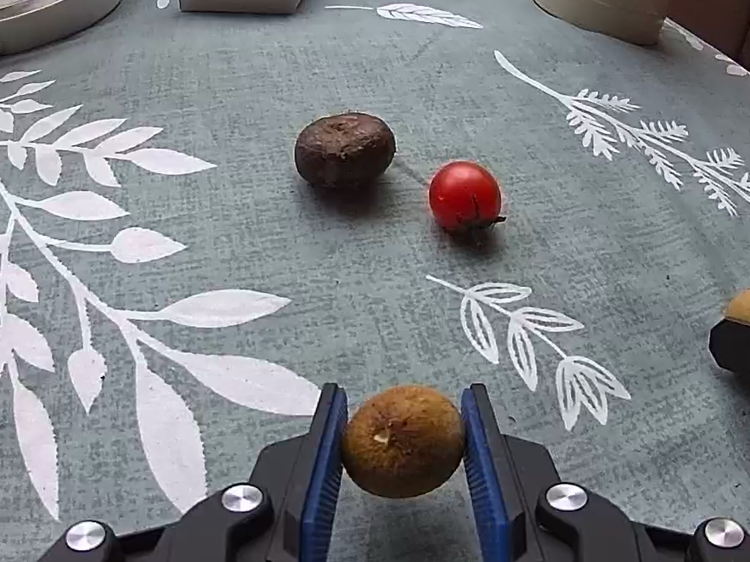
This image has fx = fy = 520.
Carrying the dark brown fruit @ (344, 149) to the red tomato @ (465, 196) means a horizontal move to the right in the frame.
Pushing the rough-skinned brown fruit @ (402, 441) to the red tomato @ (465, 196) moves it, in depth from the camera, farther
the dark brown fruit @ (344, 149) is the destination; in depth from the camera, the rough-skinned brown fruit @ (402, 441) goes farther
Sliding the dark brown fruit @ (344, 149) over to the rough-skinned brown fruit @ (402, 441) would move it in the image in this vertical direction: down.
